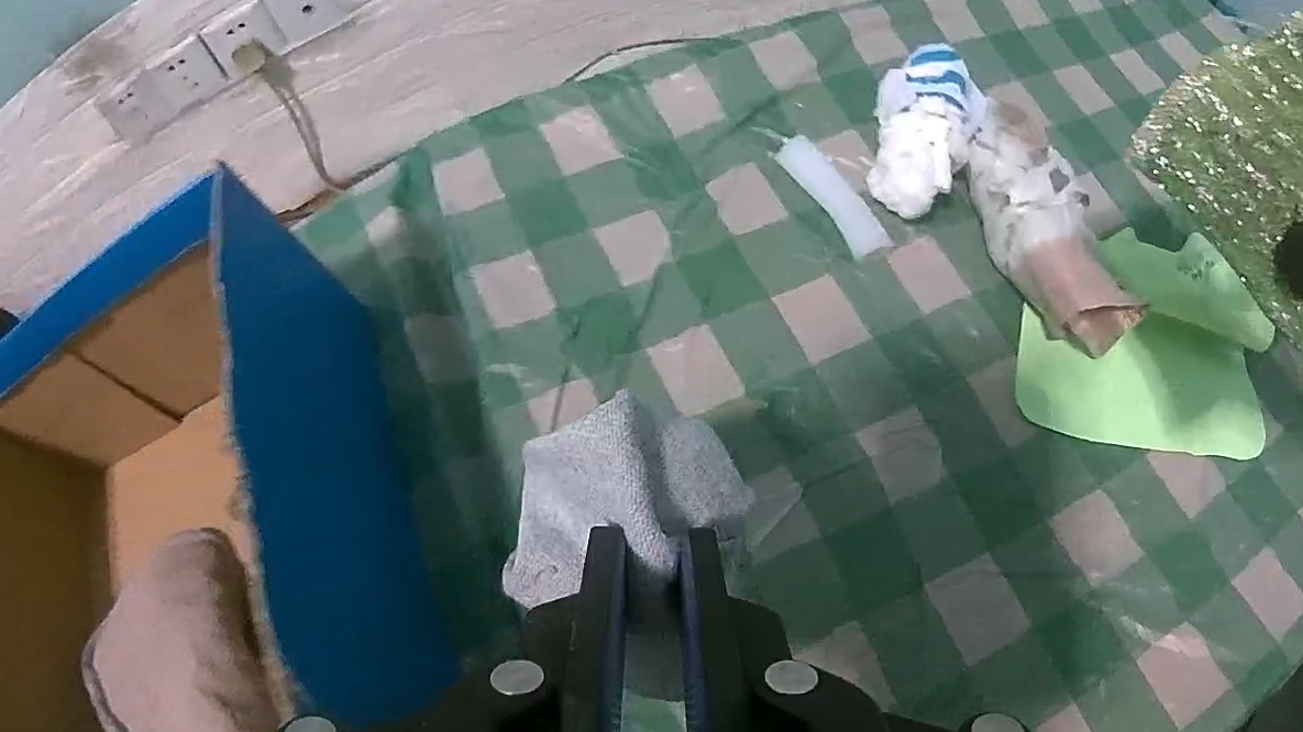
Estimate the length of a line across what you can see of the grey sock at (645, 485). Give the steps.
True size ≈ 5.2 cm
Edge pixels: (507, 564), (720, 443)
Size in the image = √((720 − 507)² + (564 − 443)²) = 245 px
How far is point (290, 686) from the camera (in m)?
0.116
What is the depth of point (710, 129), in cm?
31.4
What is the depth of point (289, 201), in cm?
82.0
